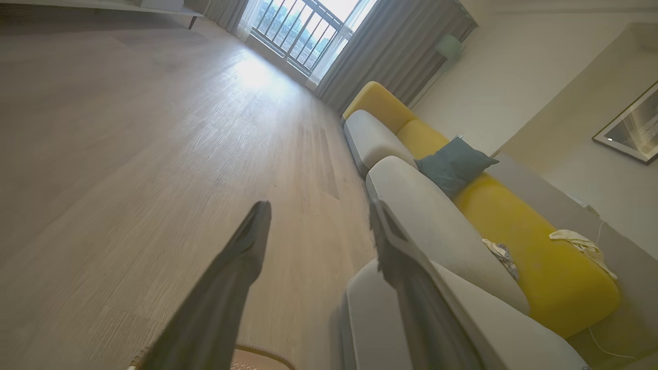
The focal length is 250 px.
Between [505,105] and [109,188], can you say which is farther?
[505,105]

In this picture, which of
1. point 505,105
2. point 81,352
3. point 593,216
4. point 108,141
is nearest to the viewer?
point 81,352

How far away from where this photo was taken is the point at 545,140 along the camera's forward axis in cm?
206.4

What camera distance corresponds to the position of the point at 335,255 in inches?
41.72

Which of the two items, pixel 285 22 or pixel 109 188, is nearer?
pixel 109 188

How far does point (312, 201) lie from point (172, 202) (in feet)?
2.163

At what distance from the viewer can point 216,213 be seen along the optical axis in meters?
0.834

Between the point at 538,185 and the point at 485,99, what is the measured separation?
1203mm

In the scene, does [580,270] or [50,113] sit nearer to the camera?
[50,113]

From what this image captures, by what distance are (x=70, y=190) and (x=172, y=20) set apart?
2.109m

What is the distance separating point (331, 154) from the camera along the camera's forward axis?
2.012 metres

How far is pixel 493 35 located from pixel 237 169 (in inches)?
129.27

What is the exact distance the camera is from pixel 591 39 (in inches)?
71.06

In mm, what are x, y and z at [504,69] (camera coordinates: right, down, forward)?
(1771, -1083, 2434)

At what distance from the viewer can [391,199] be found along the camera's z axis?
4.926 ft

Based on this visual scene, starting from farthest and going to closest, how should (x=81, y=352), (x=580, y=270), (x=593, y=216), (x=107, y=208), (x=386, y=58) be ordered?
(x=386, y=58)
(x=593, y=216)
(x=580, y=270)
(x=107, y=208)
(x=81, y=352)

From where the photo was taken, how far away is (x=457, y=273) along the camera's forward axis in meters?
0.971

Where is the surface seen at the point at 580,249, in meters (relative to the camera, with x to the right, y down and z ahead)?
(1.245, 0.348, 1.171)

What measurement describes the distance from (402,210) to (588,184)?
145.7 centimetres

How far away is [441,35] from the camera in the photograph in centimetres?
321.9

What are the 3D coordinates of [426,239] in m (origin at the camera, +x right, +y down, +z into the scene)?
(0.464, 0.284, 1.157)

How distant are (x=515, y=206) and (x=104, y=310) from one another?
182.8cm

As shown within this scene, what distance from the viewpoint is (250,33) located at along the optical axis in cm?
314.4
